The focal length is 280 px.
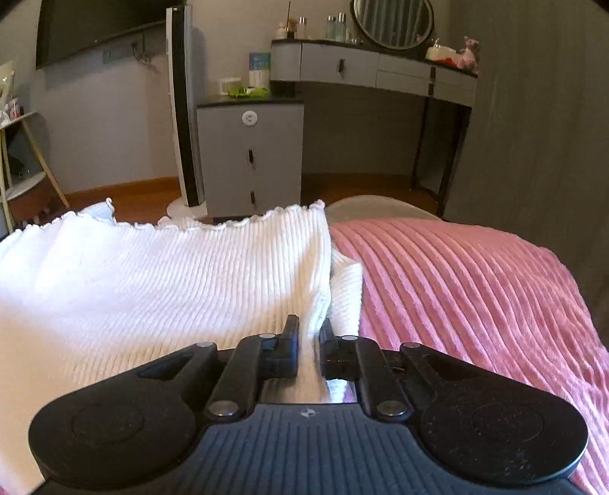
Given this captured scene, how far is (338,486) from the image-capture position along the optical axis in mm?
37

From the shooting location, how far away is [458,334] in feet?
0.534

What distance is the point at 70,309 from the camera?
0.148 metres

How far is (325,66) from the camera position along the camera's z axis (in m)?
0.874

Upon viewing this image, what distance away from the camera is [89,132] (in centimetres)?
121.5

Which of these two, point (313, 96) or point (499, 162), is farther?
point (313, 96)

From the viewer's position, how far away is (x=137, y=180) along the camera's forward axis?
1450 mm

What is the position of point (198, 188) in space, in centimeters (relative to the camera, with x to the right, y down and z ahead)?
(-49.8, -27.9, 126.4)

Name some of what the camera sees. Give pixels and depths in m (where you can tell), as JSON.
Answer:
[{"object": "curtain", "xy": [540, 113]}, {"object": "grey drawer cabinet", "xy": [250, 160], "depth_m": 1.044}, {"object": "tower fan", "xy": [182, 113], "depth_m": 1.043}, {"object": "grey dressing table", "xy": [373, 72], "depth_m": 0.898}]

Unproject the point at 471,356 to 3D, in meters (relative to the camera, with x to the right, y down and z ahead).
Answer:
(0.106, 0.068, 0.149)

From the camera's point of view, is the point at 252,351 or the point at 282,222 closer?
the point at 252,351

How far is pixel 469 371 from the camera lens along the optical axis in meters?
0.065

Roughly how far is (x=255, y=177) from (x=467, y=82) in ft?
3.251

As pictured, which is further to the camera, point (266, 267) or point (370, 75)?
point (370, 75)

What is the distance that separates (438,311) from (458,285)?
0.114 feet

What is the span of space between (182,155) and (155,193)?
444 millimetres

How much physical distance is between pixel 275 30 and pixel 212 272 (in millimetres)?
1328

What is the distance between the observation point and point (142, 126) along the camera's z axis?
128.0 centimetres
